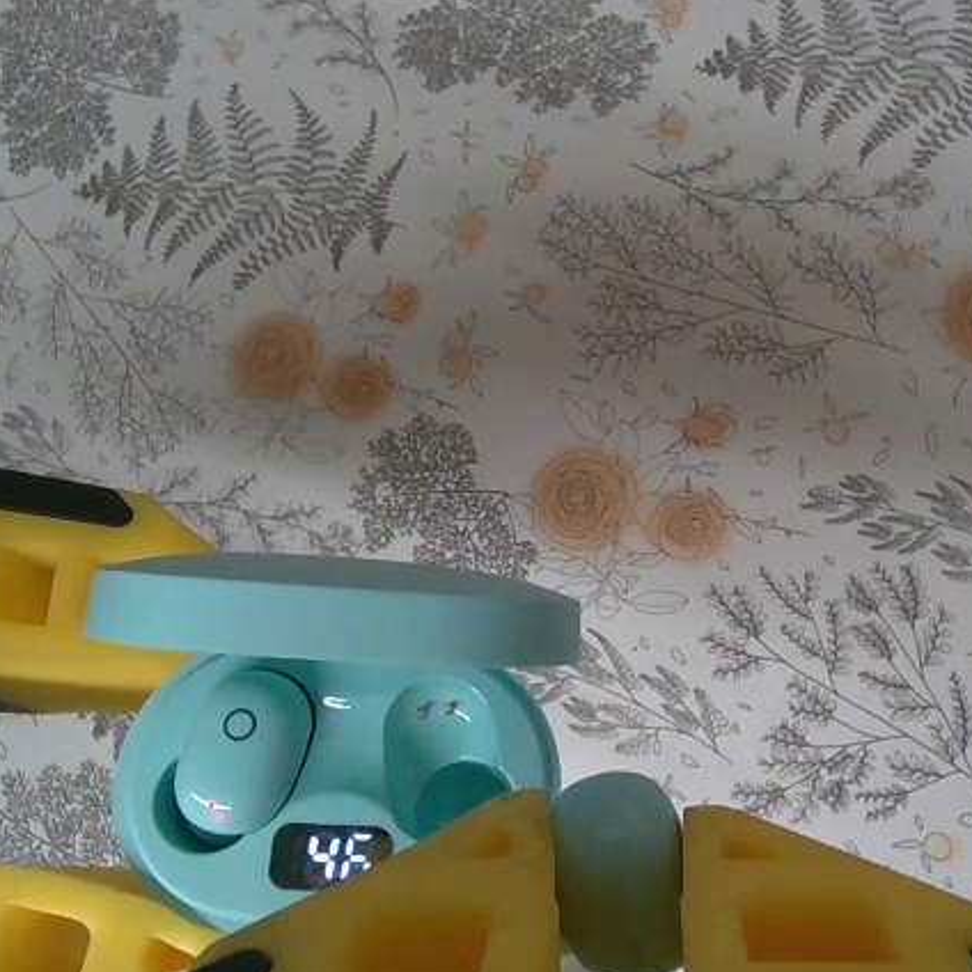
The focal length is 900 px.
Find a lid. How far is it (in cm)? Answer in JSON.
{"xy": [225, 604], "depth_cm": 9.2}
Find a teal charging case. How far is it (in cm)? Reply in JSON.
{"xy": [349, 711], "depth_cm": 12.1}
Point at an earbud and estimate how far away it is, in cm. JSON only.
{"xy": [241, 759], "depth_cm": 11.3}
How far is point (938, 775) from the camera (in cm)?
30.3
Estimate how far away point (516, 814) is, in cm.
8.7
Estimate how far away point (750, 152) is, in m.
0.37
